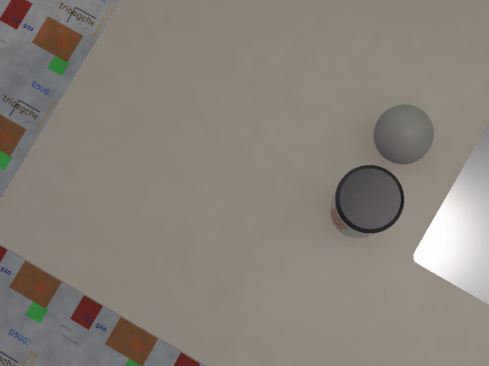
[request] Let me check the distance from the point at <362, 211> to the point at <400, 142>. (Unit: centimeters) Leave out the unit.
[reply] 11.0
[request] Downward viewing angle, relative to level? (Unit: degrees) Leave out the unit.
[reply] 79
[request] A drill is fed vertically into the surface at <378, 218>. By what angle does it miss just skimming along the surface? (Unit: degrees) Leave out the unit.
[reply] 90
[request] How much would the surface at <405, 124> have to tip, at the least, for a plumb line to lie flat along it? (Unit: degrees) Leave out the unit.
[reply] 82
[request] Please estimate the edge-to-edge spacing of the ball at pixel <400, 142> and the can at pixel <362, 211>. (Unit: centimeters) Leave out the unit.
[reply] 2.9
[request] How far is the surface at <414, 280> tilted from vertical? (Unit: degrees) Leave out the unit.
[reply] 90
